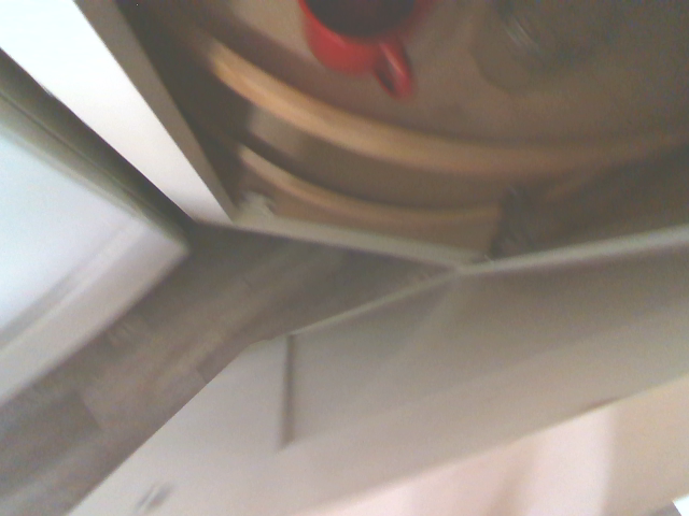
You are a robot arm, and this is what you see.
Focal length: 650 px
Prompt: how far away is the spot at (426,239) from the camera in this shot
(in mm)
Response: 844 mm

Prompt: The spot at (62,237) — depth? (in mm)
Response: 493 mm

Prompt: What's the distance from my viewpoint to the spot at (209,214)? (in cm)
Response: 73.6 cm

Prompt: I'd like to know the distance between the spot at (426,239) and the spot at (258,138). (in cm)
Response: 24.9 cm

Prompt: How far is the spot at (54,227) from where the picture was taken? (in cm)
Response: 46.9 cm

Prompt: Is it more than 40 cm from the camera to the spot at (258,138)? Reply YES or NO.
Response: YES

